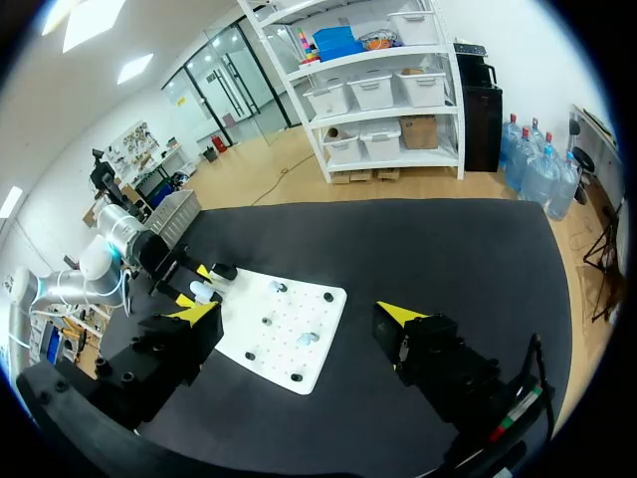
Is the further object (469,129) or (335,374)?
(469,129)

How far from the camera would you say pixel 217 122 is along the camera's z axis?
3721 millimetres

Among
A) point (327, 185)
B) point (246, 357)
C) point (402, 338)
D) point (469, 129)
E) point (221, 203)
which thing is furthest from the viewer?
point (221, 203)

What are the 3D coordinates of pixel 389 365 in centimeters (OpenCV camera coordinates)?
(9.9, 15.7, 19.7)

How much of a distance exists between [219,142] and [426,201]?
466.4cm

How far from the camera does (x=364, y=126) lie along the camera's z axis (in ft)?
4.726

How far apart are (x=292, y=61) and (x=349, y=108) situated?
0.681m

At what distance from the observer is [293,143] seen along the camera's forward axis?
280.8cm

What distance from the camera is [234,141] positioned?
13.505ft

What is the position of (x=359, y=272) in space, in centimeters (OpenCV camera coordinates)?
(8.0, 5.9, 30.1)

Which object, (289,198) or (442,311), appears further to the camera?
(289,198)

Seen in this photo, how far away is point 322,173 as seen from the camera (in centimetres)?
198.2

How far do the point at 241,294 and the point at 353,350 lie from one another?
0.713 feet

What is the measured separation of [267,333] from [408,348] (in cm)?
26.2

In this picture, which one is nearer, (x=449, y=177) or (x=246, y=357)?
(x=246, y=357)

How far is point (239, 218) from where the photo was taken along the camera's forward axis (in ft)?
1.755

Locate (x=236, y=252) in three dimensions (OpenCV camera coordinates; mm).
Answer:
(-152, 45, 446)

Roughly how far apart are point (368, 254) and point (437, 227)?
0.124 meters

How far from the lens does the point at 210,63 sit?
2710mm

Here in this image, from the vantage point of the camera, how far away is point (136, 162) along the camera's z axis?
10.000 ft

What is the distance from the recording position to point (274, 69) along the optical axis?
2641 mm

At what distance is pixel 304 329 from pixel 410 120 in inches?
61.37

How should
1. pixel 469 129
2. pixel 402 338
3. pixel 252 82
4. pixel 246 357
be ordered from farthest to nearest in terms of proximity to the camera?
pixel 252 82, pixel 469 129, pixel 246 357, pixel 402 338
